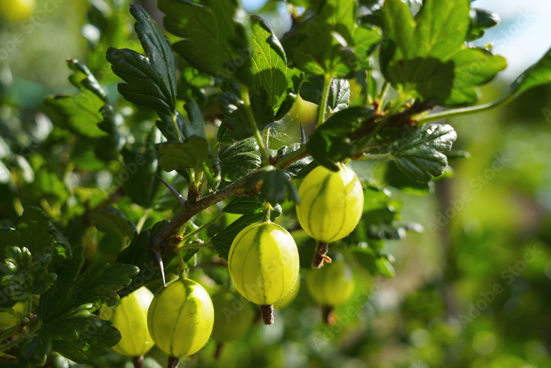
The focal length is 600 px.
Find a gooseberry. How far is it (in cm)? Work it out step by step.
Pixel: (329, 206)
Endpoints: (316, 267), (338, 164)
Apparent size = sqrt((338 - 316)**2 + (267 - 164)**2) = 105 px
Physical size ~ 2.8 cm
Depth = focal length * physical size / apparent size = 600 * 2.8 / 105 = 16.0 cm
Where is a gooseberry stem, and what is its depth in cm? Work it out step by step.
Pixel: (255, 127)
Endpoints: (242, 87), (267, 163)
Apparent size = sqrt((267 - 242)**2 + (163 - 87)**2) = 80 px
Physical size ~ 2.0 cm
Depth = focal length * physical size / apparent size = 600 * 2.0 / 80 = 15.0 cm
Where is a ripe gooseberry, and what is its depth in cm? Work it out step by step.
Pixel: (264, 265)
Endpoints: (261, 223), (266, 324)
Apparent size = sqrt((266 - 261)**2 + (324 - 223)**2) = 101 px
Physical size ~ 2.7 cm
Depth = focal length * physical size / apparent size = 600 * 2.7 / 101 = 16.0 cm
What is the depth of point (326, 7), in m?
0.140
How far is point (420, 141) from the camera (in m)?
0.156
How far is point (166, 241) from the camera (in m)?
0.176
